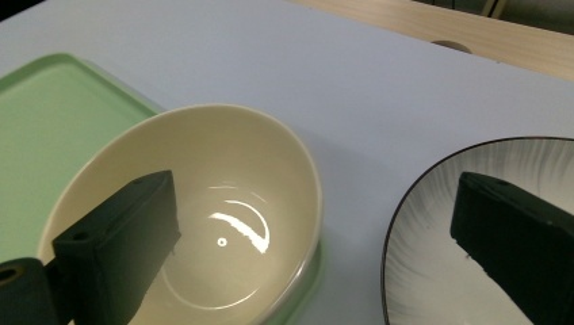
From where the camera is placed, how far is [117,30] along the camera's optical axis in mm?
356

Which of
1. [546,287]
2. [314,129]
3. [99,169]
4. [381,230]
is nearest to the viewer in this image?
[546,287]

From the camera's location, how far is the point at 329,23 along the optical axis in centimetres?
31.1

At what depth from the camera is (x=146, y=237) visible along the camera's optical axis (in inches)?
2.81

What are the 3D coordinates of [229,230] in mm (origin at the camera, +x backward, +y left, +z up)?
(-184, 36, -43)

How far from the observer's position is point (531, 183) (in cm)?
16.8

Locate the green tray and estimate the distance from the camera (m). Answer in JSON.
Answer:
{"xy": [41, 102], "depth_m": 0.286}

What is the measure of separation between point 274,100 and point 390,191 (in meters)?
0.122

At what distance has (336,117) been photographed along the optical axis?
0.233 meters

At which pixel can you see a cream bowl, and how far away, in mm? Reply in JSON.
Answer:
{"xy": [203, 224], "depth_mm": 188}

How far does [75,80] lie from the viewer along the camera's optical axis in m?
0.300

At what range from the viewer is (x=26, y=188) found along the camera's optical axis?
0.734ft

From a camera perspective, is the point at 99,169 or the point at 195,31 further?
the point at 195,31

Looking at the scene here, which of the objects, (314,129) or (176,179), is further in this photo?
(314,129)

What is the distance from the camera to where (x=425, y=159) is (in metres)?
0.201

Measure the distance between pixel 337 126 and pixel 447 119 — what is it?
0.267 ft

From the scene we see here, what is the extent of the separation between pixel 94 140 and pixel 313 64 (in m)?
0.203

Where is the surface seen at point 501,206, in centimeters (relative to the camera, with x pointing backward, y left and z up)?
(-7.2, -5.3, -1.1)

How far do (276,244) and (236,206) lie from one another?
0.037 m
